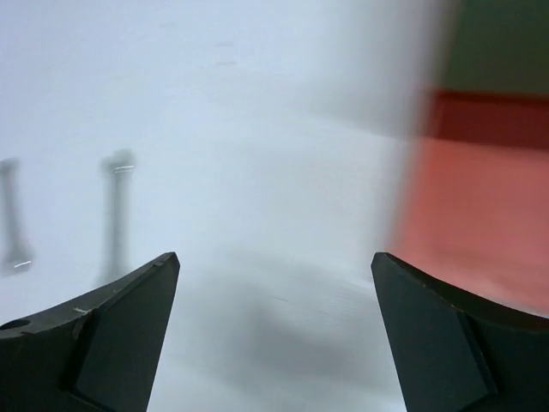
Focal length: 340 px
1. How far would I have to move to get from the surface at (220, 190) to the surface at (367, 289) in a straight line, in meters?
0.155
2. Estimate how far the surface at (424, 215) lies from the surface at (250, 82) in the physical scene. I need it in meters.
0.213
3. In three-dimensional space, how far apart are the surface at (193, 106) and the surface at (250, 327), in meters?
0.229
4. What's the range from the camera to the surface at (220, 190), in meters?
0.311
